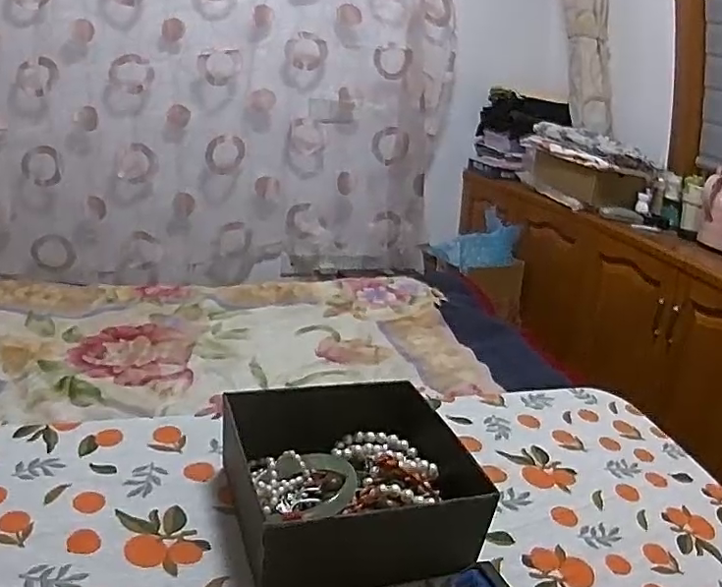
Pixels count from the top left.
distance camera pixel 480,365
The range from the camera to pixel 480,365 is 1.25 m.

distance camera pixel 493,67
The range from the camera to pixel 493,67 is 2.35 m.

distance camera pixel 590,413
The range from the camera to pixel 590,413 is 0.52 m.

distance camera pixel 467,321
The range from the camera to pixel 467,321 is 1.44 m.

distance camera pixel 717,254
The range from the camera to pixel 717,254 is 1.59 m.

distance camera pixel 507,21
The range from the camera to pixel 507,21 is 2.30 m.

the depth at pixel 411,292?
Relative to the camera, pixel 411,292 sits at a depth of 1.59 m.

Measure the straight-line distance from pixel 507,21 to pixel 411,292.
The segment joining pixel 507,21 and pixel 411,292 has a length of 1.43 m.

